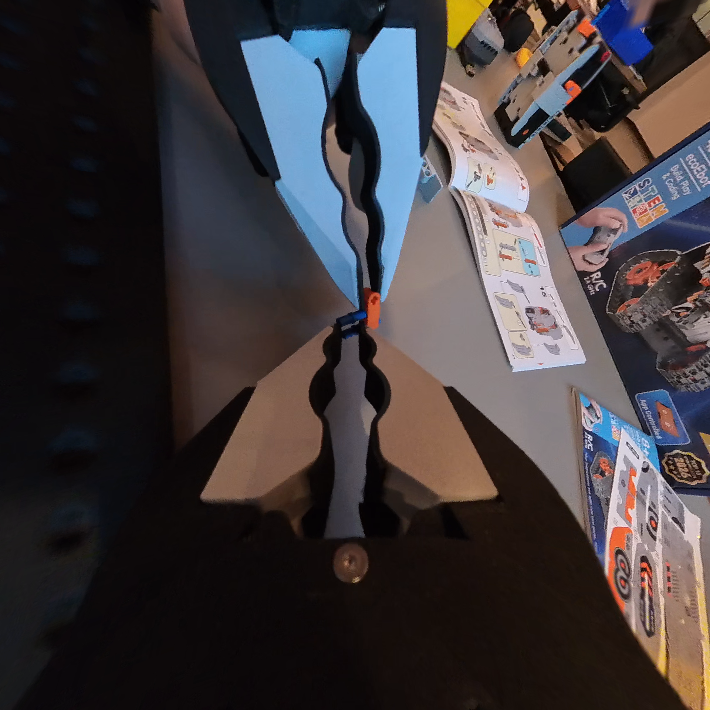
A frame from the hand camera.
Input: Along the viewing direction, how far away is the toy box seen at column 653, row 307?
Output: 30.5 cm
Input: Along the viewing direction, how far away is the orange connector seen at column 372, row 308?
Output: 14.9 cm
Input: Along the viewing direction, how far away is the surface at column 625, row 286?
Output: 32.6 cm
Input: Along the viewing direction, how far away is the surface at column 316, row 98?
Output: 10.8 cm
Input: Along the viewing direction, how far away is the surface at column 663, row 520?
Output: 26.8 cm
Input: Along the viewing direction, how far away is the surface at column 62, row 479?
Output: 8.6 cm
